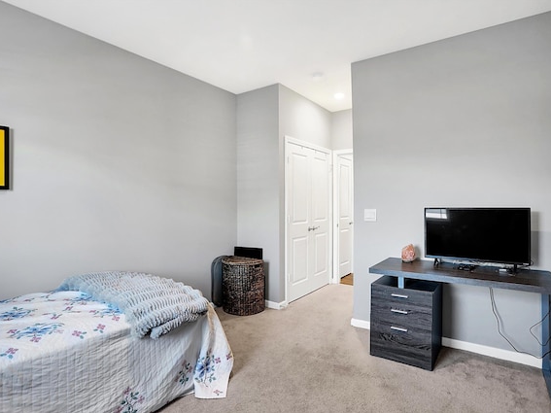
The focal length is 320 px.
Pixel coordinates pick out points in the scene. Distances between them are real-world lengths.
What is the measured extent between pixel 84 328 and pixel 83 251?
3.69ft

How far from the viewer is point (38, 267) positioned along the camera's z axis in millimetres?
2362

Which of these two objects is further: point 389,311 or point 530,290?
point 389,311

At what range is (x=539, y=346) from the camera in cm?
249

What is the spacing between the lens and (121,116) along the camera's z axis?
2.90 meters

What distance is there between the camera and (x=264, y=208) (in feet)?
12.9

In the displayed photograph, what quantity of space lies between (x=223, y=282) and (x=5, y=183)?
2.22m

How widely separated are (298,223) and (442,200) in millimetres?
1781

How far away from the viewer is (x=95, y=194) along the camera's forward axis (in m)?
2.70

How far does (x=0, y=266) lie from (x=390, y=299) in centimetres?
287

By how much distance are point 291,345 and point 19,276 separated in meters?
2.20

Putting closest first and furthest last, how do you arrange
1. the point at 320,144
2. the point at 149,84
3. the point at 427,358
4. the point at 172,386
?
the point at 172,386, the point at 427,358, the point at 149,84, the point at 320,144

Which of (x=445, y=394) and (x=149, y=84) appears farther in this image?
(x=149, y=84)

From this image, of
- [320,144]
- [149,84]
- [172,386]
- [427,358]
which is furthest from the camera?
[320,144]

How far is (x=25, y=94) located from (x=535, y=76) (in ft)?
12.6

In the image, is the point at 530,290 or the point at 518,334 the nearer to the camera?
the point at 530,290

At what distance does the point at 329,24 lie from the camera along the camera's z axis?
2.60 metres

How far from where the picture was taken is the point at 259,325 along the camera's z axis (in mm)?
3332

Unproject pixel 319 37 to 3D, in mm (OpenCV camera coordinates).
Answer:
(375, -1461, 2792)

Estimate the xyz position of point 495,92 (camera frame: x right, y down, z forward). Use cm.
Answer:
(178, -92, 266)

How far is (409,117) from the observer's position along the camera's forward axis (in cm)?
302

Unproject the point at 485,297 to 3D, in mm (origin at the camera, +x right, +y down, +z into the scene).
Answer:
(1714, 748, 2685)

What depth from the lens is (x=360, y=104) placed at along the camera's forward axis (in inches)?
129
